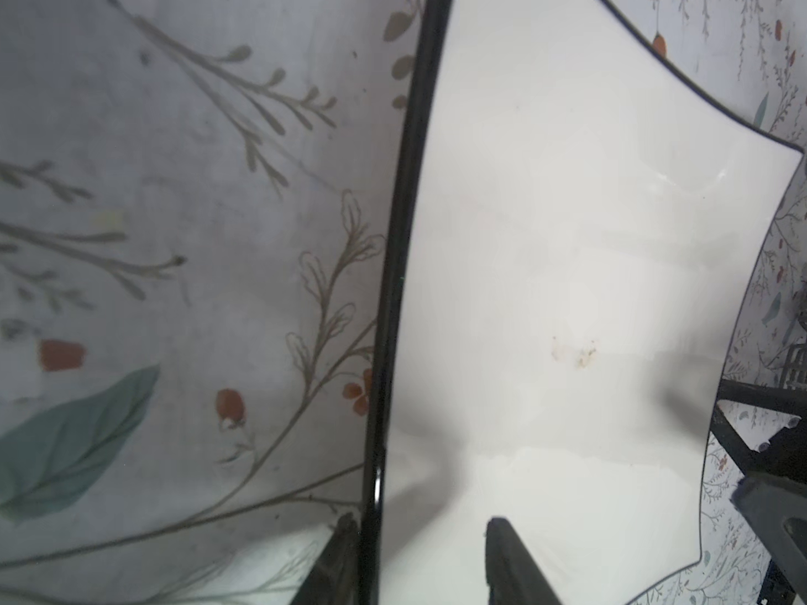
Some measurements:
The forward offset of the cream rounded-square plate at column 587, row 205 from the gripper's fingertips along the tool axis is 53 millimeters.
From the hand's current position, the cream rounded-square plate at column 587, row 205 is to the right.
